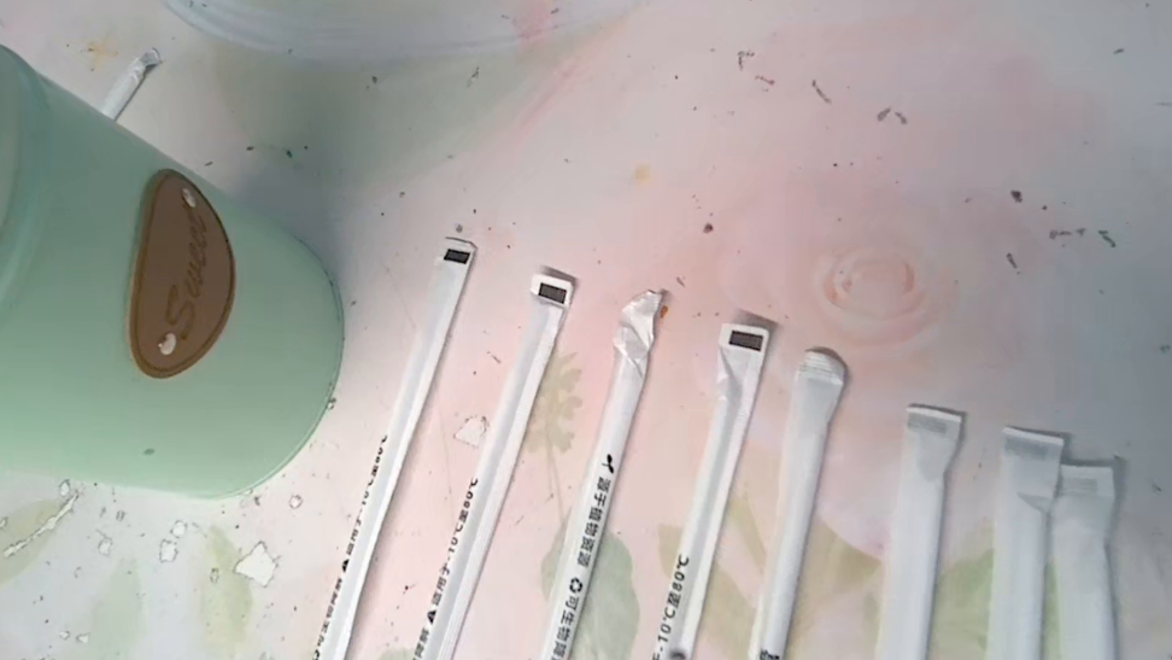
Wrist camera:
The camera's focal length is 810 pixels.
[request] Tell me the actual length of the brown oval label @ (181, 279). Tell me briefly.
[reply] Probably 0.054 metres.
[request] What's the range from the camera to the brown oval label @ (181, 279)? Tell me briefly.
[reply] 0.238 metres from the camera.
